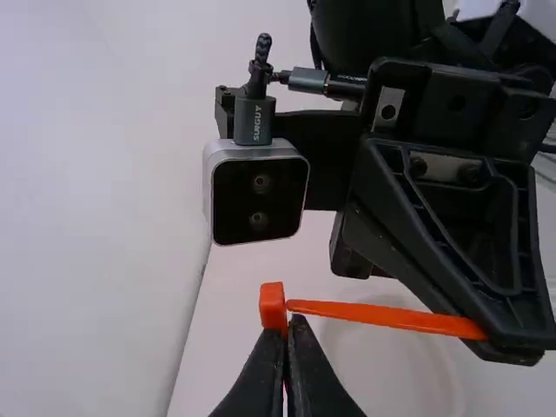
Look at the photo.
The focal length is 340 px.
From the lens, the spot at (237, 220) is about 14 centimetres away.
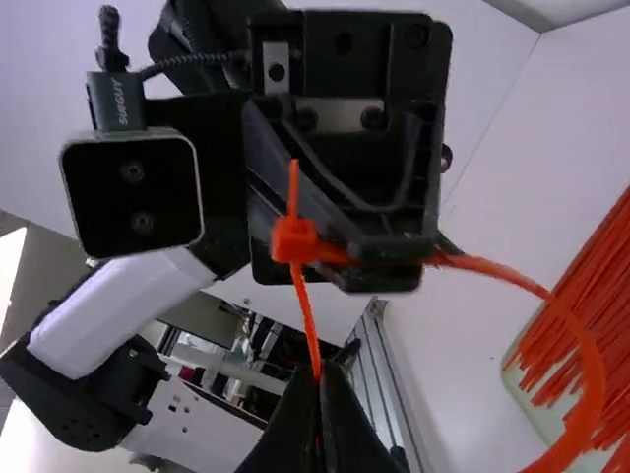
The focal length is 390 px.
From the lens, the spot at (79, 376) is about 32 centimetres away.
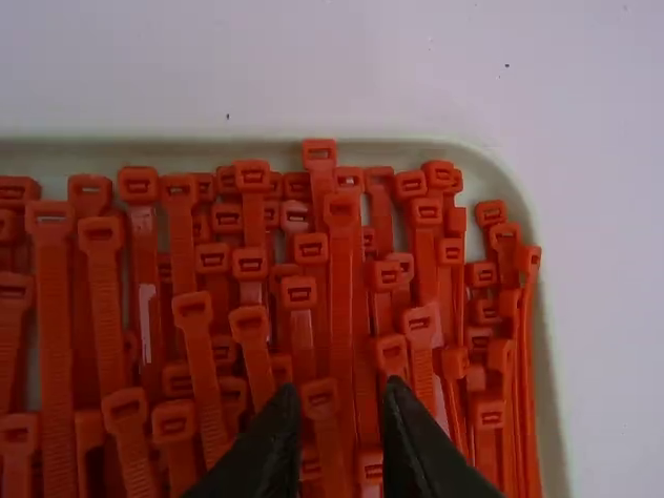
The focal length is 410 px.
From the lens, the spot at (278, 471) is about 8 centimetres away.
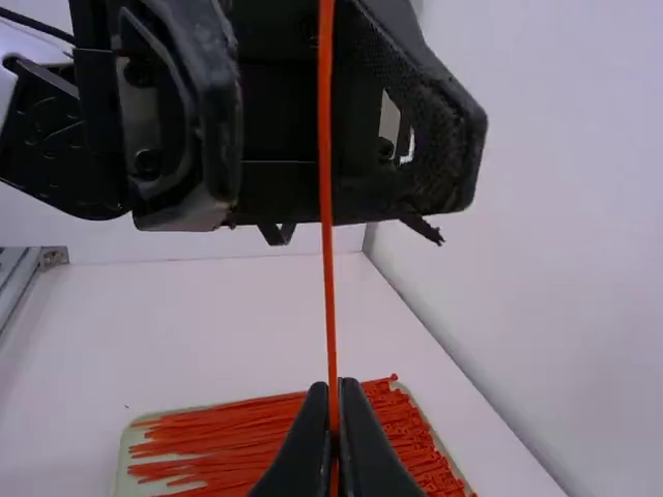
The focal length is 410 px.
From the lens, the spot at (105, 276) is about 74 centimetres away.
